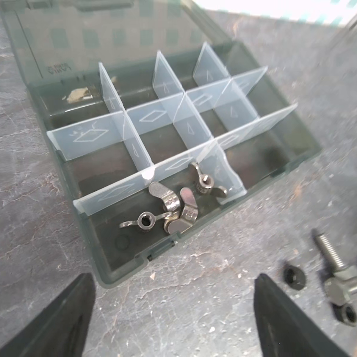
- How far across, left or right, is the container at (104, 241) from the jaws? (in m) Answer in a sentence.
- Taken left-right from the claw, the container at (104, 241) is located 0.066 metres left.
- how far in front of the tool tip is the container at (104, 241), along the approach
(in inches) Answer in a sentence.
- Ignoring sideways offset, the container at (104, 241) is ahead of the fingertips along the tool axis by 3.6 inches.
